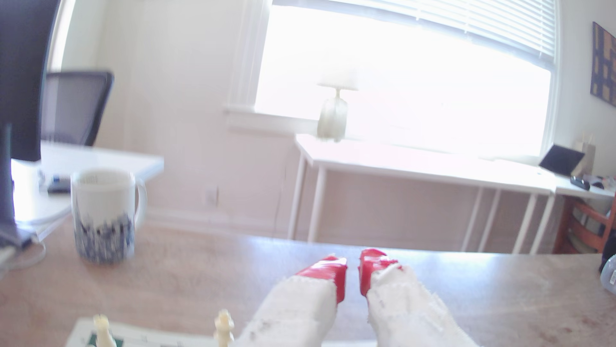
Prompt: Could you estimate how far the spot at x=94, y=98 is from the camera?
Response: 1.10 m

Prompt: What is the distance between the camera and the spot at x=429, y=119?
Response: 2.01 m

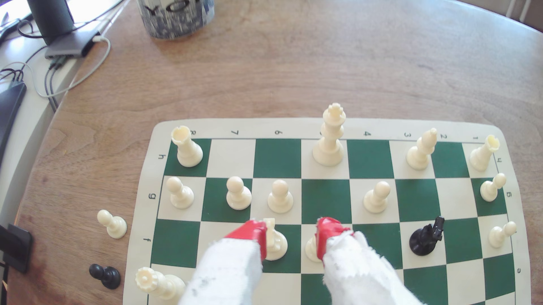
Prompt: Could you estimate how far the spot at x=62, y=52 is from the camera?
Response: 0.37 m

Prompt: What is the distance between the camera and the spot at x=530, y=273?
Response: 0.21 m

